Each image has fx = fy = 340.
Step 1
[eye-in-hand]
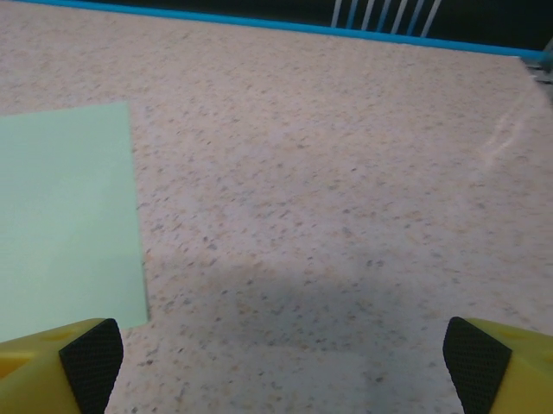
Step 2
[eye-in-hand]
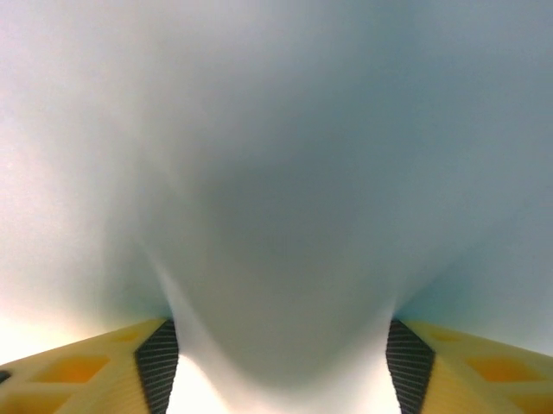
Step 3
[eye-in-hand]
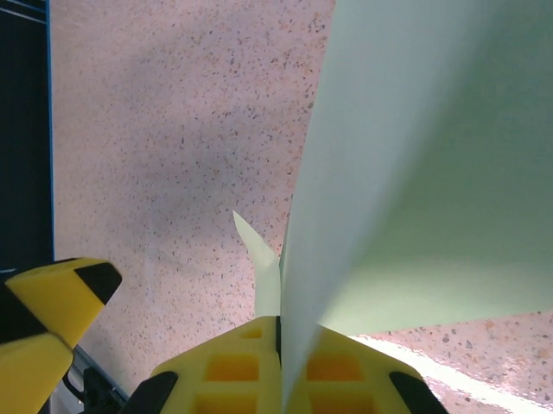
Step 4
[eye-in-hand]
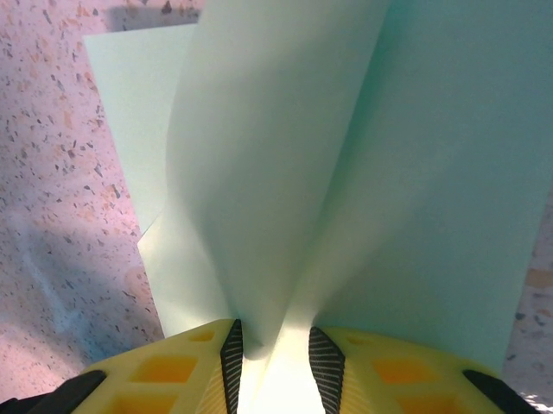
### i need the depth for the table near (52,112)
Its depth is about 0.105 m.

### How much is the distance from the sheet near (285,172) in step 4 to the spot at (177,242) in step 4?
It's about 0.044 m.

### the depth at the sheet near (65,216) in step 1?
It's 0.206 m away.

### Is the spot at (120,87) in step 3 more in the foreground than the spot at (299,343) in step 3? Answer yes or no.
no

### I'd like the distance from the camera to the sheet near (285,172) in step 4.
It's roughly 0.075 m from the lens.

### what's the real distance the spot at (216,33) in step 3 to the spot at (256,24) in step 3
Straight line: 0.045 m.

